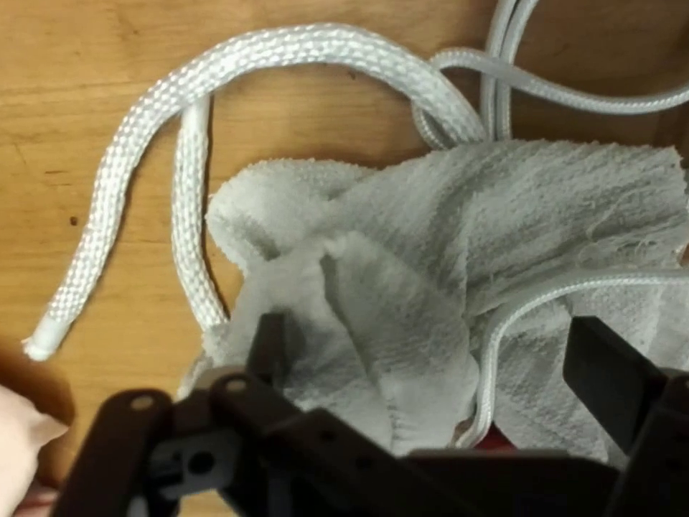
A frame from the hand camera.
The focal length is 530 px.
<question>How far from the camera would you say the grey cloth at pixel (x=382, y=329) is?</question>
<answer>6.6 inches</answer>
<question>I want to know how far the surface at (x=431, y=299) is from the camera.</question>
<answer>6.8 inches</answer>
<question>Which is at less depth: the surface at (x=170, y=77) or the surface at (x=596, y=397)?</question>
<answer>the surface at (x=596, y=397)</answer>
